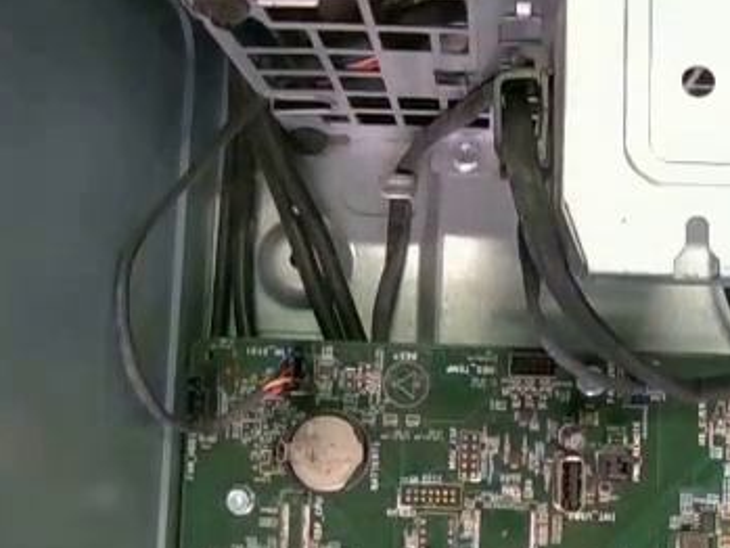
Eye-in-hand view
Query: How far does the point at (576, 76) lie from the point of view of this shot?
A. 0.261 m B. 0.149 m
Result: B. 0.149 m
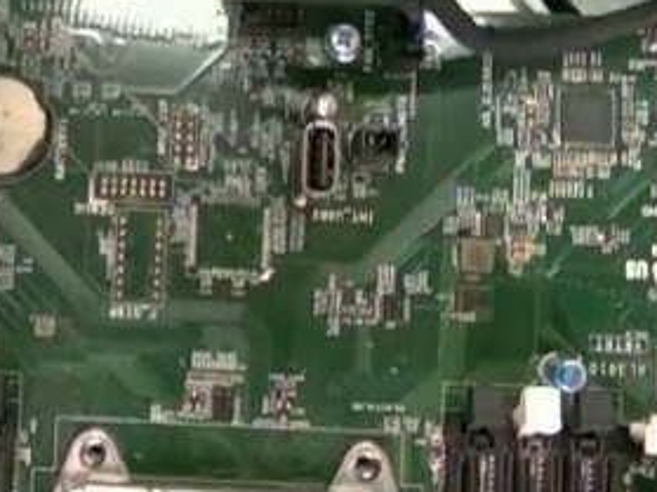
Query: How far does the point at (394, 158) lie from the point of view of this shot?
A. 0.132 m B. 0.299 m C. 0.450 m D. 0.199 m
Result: D. 0.199 m
